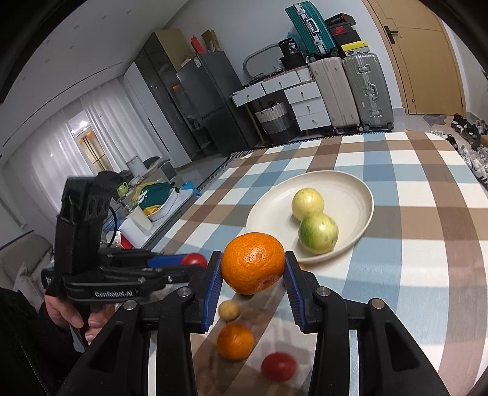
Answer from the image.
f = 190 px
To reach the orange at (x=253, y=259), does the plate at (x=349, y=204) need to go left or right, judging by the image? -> left
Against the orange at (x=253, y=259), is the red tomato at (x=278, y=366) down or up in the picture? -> down
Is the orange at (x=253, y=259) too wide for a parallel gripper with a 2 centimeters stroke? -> yes
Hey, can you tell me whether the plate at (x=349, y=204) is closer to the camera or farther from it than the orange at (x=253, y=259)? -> farther
